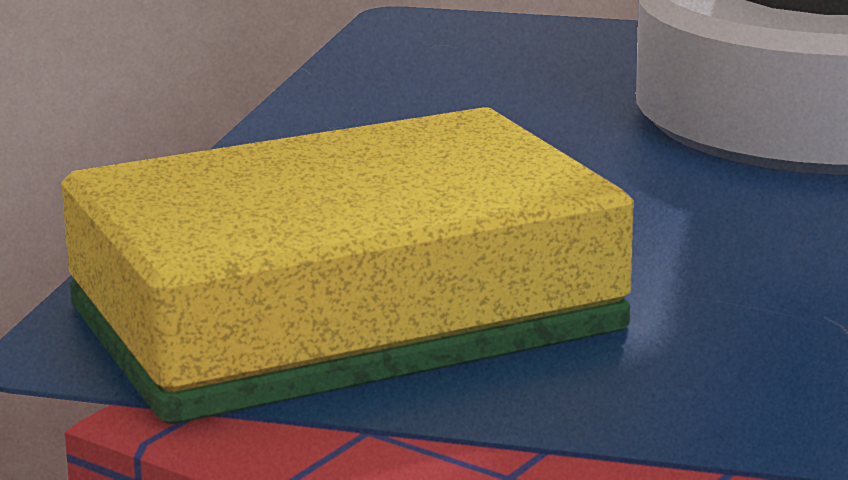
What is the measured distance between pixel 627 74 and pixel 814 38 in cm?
9.7

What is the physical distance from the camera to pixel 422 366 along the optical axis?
1.237 ft

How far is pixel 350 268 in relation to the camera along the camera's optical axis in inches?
14.30

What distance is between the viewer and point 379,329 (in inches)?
14.57

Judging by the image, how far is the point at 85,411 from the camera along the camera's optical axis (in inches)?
28.20

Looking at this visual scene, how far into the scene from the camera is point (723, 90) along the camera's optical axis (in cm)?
48.0

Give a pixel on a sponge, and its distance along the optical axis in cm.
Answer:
(342,259), 36.2 cm

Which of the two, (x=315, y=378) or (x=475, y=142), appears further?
(x=475, y=142)

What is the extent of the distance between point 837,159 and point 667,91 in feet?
0.156

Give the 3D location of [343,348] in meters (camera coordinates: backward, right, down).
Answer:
(-0.368, -0.015, 0.020)

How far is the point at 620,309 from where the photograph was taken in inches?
15.46

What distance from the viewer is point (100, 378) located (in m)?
0.378

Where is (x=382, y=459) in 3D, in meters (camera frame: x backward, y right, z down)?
(-0.349, -0.007, 0.039)

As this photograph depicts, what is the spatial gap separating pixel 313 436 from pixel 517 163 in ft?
0.256

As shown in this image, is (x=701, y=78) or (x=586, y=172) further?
(x=701, y=78)

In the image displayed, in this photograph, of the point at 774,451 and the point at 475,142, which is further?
the point at 475,142

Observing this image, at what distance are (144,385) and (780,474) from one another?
116 millimetres

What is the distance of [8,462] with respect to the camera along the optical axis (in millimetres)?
689
